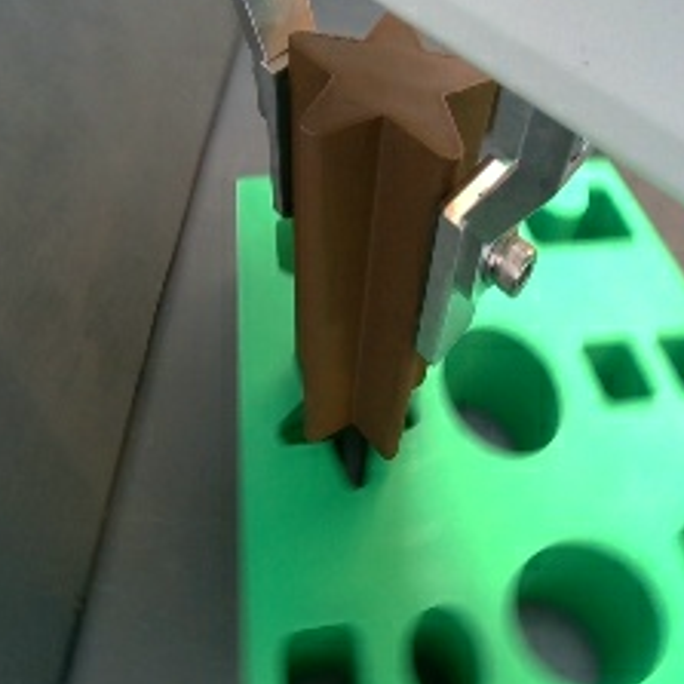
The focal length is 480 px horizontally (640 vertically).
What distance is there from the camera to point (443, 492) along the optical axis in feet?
0.601

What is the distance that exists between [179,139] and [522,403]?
25.8cm

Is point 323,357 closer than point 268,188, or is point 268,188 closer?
point 323,357

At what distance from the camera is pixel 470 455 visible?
19.2cm

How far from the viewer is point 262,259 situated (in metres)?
0.238

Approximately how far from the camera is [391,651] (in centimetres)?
15.5

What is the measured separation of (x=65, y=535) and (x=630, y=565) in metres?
0.224

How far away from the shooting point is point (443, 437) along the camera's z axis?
0.641 ft

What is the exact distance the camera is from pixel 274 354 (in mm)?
210

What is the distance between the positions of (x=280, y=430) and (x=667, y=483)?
0.156 metres

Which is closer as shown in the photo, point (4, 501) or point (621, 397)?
point (4, 501)

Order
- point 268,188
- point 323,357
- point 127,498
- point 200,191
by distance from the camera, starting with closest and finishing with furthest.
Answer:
point 323,357 < point 127,498 < point 268,188 < point 200,191

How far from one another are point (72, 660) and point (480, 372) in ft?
0.676

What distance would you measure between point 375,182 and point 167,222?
0.684ft

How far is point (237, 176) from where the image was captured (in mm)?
351

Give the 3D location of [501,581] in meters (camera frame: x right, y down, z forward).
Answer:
(0.056, 0.063, 0.168)

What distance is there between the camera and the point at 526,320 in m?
0.230

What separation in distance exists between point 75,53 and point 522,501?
0.298 m

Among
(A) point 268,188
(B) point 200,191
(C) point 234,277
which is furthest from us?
(B) point 200,191

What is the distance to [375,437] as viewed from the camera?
18.0cm

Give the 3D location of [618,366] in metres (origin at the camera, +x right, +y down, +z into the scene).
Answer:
(0.134, 0.009, 0.234)

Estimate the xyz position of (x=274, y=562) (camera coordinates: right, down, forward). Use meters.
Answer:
(-0.024, 0.058, 0.166)
